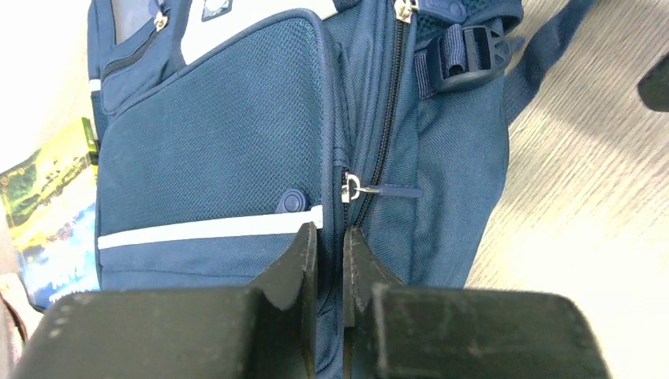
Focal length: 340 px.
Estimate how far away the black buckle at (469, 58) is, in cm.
17.0
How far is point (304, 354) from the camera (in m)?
0.078
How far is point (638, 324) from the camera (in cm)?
19.5
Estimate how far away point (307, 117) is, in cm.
15.7
